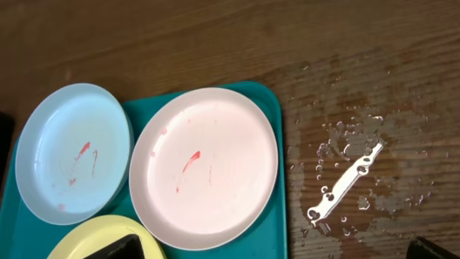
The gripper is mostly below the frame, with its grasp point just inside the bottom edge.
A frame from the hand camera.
Along the gripper's forward direction, how far do the fingertips have left to the white plate at (x=204, y=166), in centimeters? Use a full sentence.
Answer: Depth-wise, along the approach, the white plate at (x=204, y=166) lies in front of the fingers by 22.4 cm.
How far do the fingertips need to slide left or right to match up with the blue plate at (x=74, y=153), in centimeters? Use a full sentence.
Answer: The left-right offset of the blue plate at (x=74, y=153) with respect to the end effector is 27.6 cm left.
Along the direction of approach, how far does the yellow-green plate at (x=84, y=248) lie ahead of the tips, in centimeters? Use a full sentence.
Answer: The approach depth from the fingertips to the yellow-green plate at (x=84, y=248) is about 19.3 cm.
teleop check: sideways distance from claw to the yellow-green plate at (x=84, y=248), in centimeters? Use a full sentence.
Answer: Relative to the jaws, the side-to-side position of the yellow-green plate at (x=84, y=248) is 23.8 cm left.
